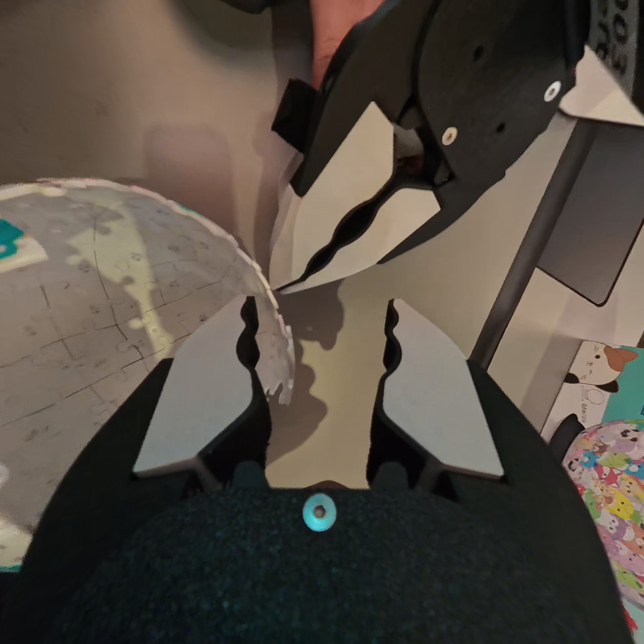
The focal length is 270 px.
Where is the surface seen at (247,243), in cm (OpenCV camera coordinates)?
(-5.0, -5.3, 18.5)

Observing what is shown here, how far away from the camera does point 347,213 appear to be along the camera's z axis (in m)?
0.122

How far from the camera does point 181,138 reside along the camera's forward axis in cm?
16.8

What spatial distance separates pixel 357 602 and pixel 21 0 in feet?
0.933

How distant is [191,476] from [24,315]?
4.10 inches

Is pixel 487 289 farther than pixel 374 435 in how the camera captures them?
Yes

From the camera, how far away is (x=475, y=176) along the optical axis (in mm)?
122

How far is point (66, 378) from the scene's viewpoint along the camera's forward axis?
0.121m

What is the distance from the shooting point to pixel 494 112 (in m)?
0.105

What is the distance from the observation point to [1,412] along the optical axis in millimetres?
103

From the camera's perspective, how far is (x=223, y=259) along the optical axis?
133mm

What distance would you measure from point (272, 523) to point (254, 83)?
228mm

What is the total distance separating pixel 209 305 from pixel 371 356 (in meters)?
0.122

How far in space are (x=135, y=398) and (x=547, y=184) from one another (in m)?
0.321

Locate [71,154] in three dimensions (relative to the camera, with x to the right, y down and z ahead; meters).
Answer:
(-0.142, -0.096, 0.157)

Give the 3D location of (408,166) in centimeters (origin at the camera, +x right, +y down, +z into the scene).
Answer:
(4.3, -7.8, 13.7)

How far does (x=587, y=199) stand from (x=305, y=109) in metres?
0.279

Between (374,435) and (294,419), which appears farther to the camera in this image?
(294,419)

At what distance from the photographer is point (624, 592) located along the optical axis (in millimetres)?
181

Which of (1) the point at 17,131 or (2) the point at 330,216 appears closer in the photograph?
(2) the point at 330,216

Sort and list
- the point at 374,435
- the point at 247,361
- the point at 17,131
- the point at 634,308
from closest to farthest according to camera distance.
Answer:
the point at 374,435
the point at 247,361
the point at 17,131
the point at 634,308

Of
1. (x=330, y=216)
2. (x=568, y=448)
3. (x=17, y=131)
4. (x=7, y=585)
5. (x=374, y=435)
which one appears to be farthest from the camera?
(x=568, y=448)

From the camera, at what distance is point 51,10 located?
0.147 m
